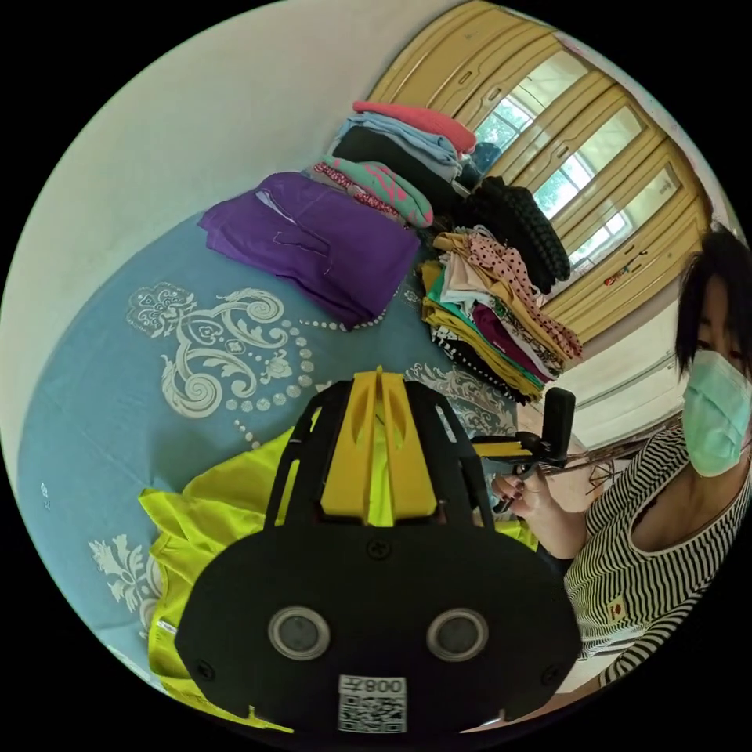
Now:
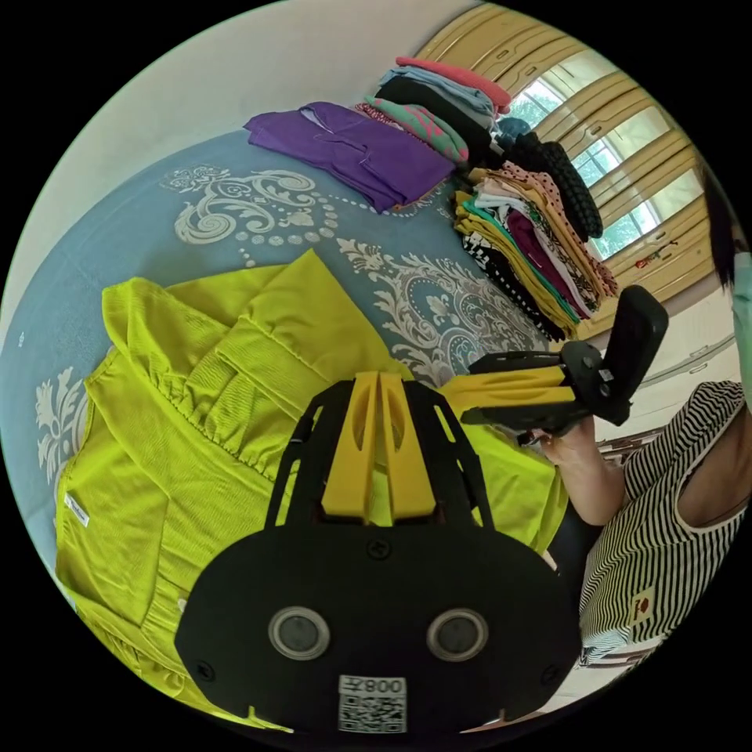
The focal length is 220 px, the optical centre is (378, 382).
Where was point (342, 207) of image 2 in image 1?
[314, 336]
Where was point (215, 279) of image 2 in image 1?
[228, 465]
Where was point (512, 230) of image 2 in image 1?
[478, 322]
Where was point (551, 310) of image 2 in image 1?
[516, 383]
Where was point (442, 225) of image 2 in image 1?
[410, 322]
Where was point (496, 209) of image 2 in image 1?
[462, 303]
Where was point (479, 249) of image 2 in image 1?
[447, 343]
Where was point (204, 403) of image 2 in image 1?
hidden
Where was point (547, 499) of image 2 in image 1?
hidden
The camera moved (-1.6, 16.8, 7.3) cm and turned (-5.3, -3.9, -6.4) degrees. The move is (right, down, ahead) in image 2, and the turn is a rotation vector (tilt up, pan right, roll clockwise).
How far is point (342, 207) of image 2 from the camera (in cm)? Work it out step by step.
Same point in image 1: (314, 336)
Lens distortion: too large to triangulate
Estimated depth ≈ 29.9 cm
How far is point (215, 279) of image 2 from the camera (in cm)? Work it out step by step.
Same point in image 1: (228, 465)
Lens distortion: too large to triangulate
Estimated depth ≈ 17.4 cm
